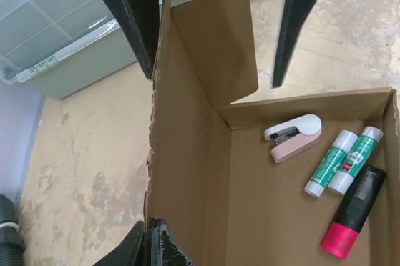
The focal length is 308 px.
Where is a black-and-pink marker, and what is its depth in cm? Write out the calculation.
Pixel: (355, 211)
Endpoints: (332, 254), (375, 167)
Apparent size = √((375 - 332)² + (254 - 167)²) = 97 px
Real size ≈ 10.2 cm
Depth = focal length · real size / apparent size = 308 · 10.2 / 97 = 32.4 cm
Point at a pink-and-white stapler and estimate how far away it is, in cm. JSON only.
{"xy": [293, 137], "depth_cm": 36.5}
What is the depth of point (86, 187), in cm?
52.5
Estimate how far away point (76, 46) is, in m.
0.451
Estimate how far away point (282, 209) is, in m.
0.371
